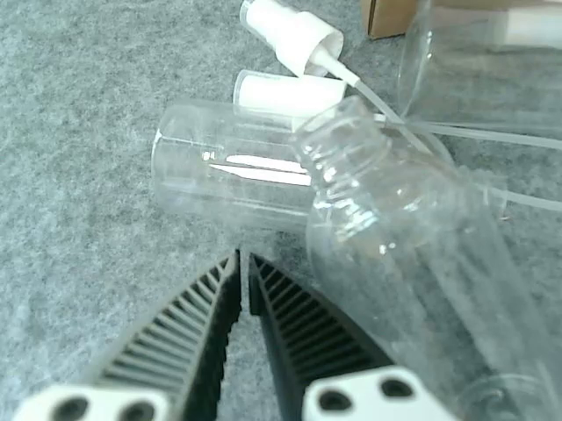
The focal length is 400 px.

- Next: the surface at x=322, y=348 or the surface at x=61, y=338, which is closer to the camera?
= surface at x=322, y=348
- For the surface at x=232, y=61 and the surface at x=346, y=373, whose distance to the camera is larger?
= surface at x=232, y=61
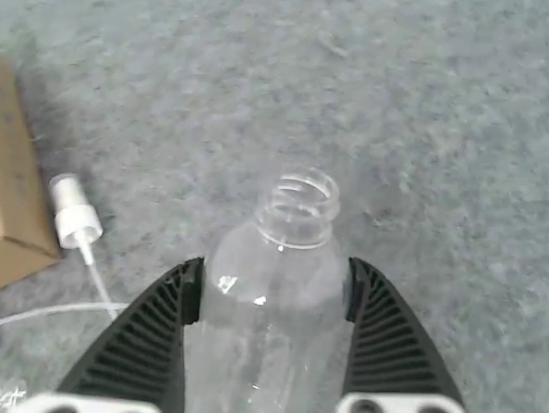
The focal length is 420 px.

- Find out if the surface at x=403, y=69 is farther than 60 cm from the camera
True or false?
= false
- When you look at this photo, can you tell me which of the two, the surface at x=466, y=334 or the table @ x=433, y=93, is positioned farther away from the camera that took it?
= table @ x=433, y=93
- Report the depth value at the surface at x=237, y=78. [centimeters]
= 30.5
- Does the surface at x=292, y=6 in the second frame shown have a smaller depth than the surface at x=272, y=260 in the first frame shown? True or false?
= false
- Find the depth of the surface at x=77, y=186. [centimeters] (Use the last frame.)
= 28.1
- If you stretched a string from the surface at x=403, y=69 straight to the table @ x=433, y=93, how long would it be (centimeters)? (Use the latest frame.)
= 2.8
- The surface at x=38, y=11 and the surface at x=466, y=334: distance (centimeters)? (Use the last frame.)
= 41.2
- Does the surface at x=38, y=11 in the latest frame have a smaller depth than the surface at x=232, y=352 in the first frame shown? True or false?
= false
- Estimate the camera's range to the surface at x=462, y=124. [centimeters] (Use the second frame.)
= 27.3
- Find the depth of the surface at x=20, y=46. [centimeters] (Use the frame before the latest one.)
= 20.0
